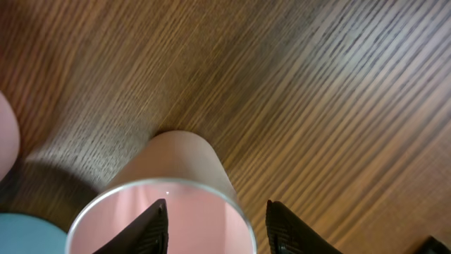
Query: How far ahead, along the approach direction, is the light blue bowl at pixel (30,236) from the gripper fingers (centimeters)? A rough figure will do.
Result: 4 cm
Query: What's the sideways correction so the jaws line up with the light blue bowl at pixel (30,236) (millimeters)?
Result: 138 mm left
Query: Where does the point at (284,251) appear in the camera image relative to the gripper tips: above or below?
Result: below
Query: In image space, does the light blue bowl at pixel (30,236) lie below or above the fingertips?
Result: below
